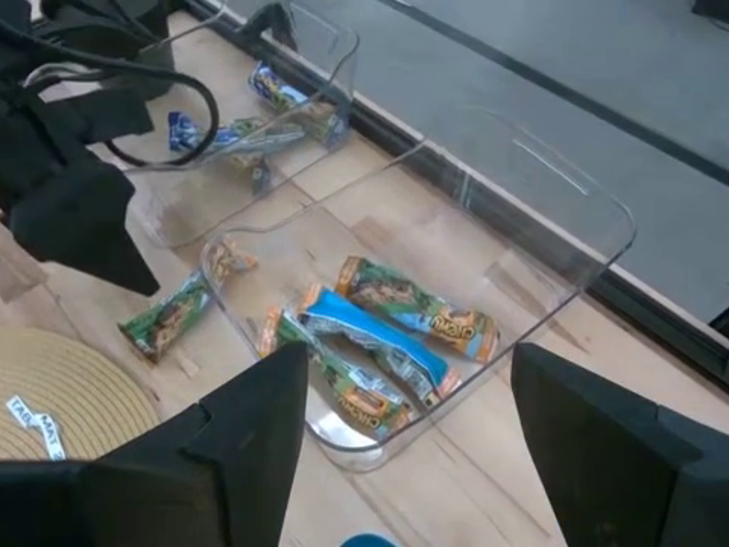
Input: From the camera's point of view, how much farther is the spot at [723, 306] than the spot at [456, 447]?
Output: 109.9 cm
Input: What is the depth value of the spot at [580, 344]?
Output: 38.9 cm
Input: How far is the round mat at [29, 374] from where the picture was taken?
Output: 37.4 cm
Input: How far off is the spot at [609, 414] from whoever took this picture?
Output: 7.2 cm
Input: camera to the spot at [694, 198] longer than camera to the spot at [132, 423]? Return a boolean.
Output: true
